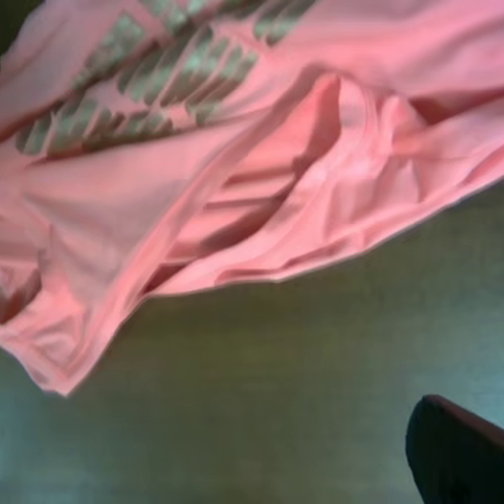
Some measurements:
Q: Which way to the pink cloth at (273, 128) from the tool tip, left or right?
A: right
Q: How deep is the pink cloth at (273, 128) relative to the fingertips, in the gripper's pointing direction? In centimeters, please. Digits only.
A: 23.9
